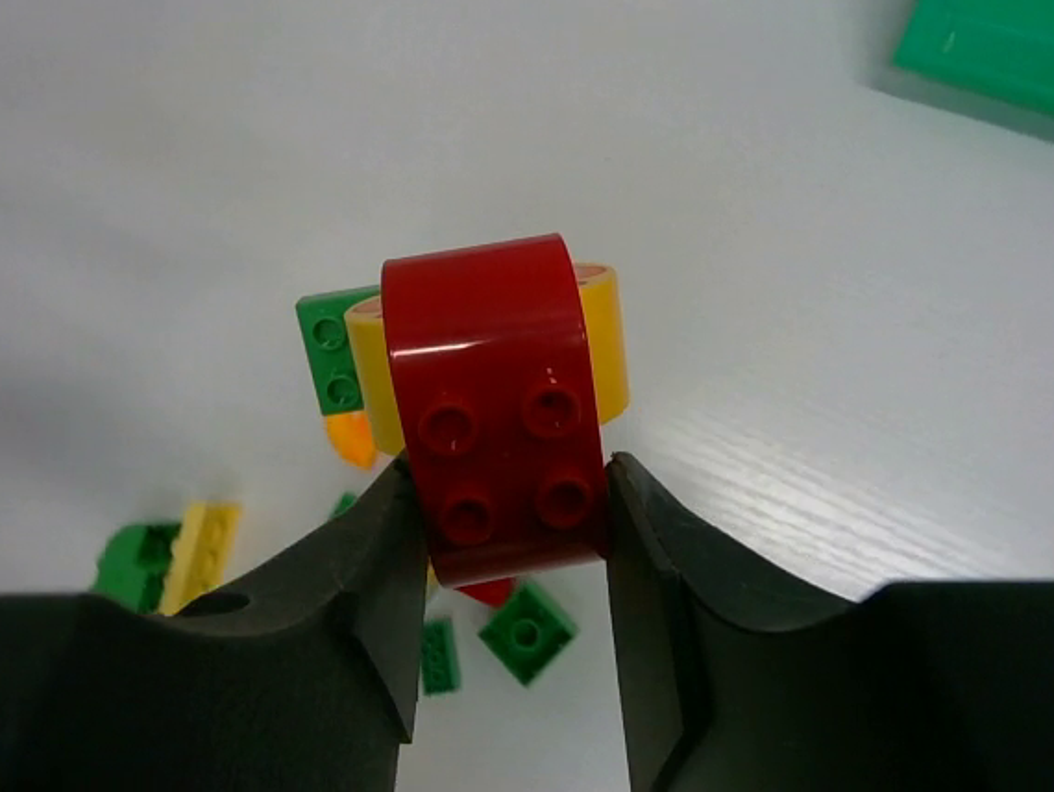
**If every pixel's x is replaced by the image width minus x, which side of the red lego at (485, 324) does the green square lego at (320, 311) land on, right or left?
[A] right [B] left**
[A] right

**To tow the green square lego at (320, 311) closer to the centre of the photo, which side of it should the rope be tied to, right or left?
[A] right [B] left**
[A] right

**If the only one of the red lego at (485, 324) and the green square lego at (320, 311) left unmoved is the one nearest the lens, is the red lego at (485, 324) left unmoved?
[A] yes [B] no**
[A] yes

